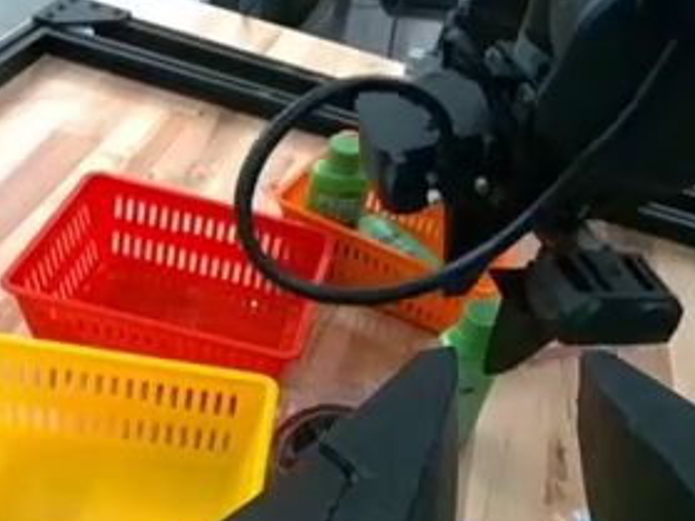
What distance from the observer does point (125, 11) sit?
746mm

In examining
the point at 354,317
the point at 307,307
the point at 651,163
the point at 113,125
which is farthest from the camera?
the point at 113,125

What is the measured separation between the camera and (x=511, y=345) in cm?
36.1

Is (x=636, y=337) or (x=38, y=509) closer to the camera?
(x=636, y=337)

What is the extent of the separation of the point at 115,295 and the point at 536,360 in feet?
0.88

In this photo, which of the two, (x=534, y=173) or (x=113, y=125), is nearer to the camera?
(x=534, y=173)

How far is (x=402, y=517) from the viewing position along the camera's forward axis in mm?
64

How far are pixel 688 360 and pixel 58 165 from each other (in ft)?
1.53

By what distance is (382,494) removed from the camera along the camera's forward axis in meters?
0.07

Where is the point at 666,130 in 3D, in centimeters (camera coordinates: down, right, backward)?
(-3.8, 9.4, -22.9)

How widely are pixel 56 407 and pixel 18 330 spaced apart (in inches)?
3.31

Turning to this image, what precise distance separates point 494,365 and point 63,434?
0.701 ft

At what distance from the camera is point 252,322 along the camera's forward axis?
19.89 inches

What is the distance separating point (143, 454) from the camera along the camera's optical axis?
0.42 metres

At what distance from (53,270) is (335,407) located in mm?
171

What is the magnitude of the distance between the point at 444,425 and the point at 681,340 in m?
0.54

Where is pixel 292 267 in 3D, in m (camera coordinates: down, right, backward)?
(0.005, -0.032, -0.512)

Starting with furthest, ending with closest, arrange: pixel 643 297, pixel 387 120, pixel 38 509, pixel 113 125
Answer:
pixel 113 125
pixel 38 509
pixel 387 120
pixel 643 297

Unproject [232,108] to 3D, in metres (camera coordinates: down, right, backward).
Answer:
(-0.129, -0.094, -0.699)

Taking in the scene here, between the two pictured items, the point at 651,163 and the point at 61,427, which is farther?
the point at 61,427

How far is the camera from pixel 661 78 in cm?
22.1

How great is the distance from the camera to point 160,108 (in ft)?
2.22

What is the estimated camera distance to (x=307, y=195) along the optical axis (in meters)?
0.53
